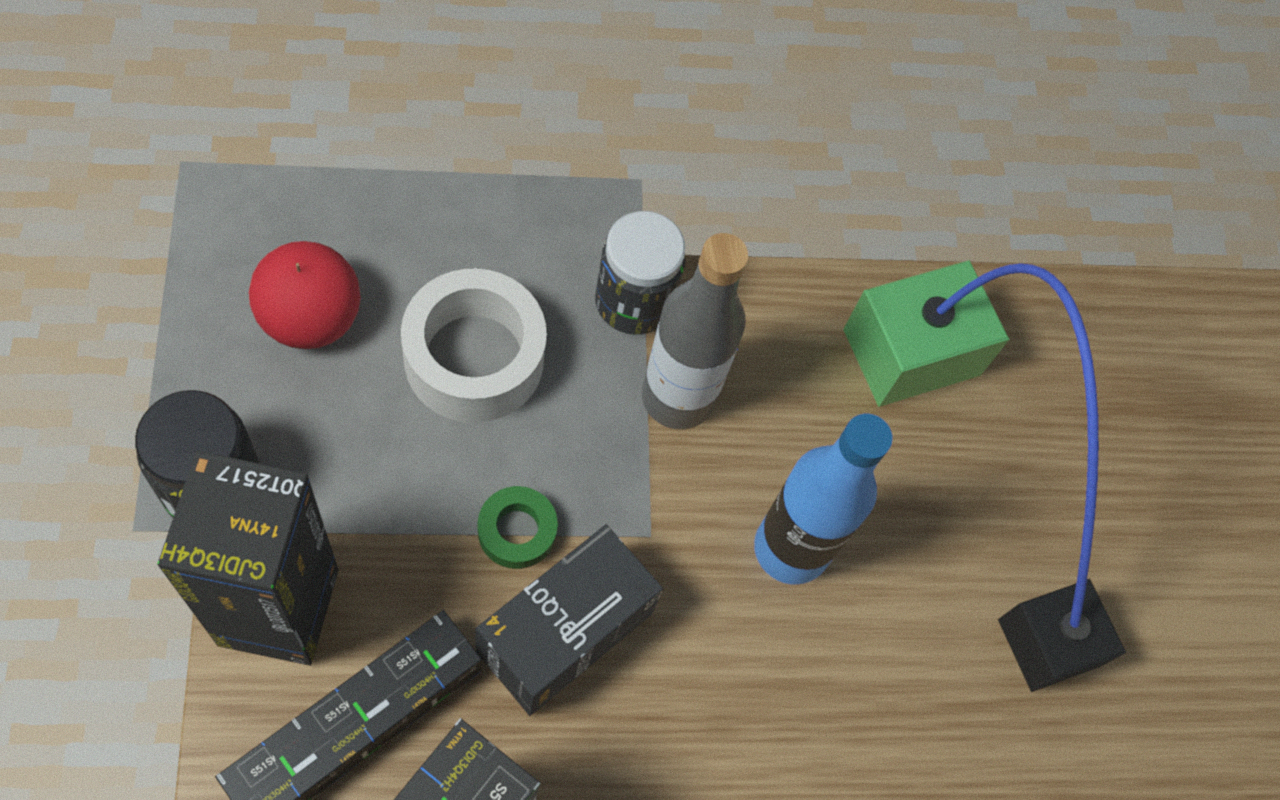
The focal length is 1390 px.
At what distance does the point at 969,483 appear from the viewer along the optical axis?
3.638 ft

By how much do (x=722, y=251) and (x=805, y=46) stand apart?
1493mm

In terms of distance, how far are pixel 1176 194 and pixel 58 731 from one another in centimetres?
184.3

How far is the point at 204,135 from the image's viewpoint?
6.914ft

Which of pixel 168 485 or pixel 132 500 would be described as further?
pixel 132 500

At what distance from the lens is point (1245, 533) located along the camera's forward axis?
1.12 meters

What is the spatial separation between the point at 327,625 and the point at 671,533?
265mm

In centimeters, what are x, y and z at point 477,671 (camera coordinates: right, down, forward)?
(-11.7, 19.5, 99.8)

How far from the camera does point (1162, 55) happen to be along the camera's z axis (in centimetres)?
236.7

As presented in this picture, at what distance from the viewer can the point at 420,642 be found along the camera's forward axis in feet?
3.19

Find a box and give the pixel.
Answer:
[567, 619]

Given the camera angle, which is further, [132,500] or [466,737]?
[132,500]

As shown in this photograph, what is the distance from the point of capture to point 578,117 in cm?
219.2

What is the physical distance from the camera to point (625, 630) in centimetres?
100.3

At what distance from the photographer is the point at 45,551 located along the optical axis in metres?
1.83

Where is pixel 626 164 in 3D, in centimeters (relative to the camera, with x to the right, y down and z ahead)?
(-2.1, -36.8, 216.6)

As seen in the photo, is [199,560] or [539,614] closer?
[199,560]

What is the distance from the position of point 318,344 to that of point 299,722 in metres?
0.29
